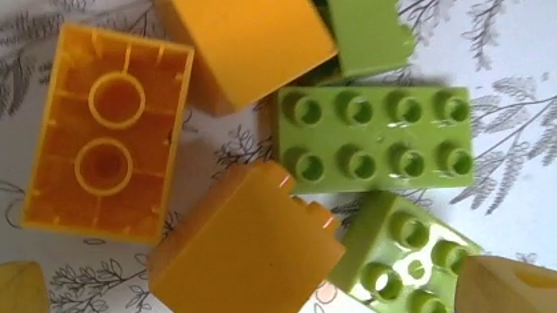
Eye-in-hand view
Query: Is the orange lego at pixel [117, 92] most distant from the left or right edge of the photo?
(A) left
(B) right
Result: (B)
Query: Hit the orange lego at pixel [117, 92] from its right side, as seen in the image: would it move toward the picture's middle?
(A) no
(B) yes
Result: (A)
